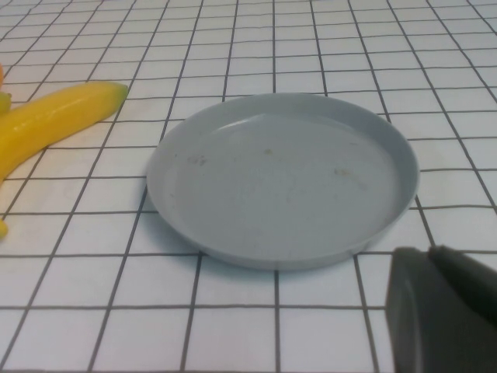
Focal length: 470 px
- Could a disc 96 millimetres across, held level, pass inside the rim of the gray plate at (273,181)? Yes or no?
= yes
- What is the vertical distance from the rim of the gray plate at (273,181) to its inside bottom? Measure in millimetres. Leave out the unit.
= 16
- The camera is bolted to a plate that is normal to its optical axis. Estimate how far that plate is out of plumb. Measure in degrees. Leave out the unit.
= 40
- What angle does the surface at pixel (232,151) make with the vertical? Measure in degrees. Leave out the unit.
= 89
